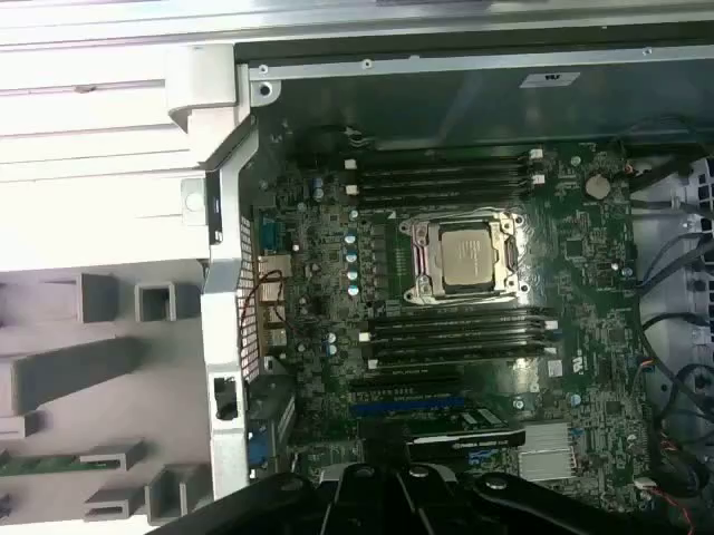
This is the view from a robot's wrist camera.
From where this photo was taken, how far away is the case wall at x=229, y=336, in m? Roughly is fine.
0.20 m.
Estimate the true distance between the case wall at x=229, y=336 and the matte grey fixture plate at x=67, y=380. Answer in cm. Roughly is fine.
approx 14 cm
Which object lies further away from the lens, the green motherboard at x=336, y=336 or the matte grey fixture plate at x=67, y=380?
The farther one is the green motherboard.
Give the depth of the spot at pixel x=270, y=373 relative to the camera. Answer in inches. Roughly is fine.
Looks like 13 in.
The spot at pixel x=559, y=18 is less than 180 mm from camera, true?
no
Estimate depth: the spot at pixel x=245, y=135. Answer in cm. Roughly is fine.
It's about 22 cm away.
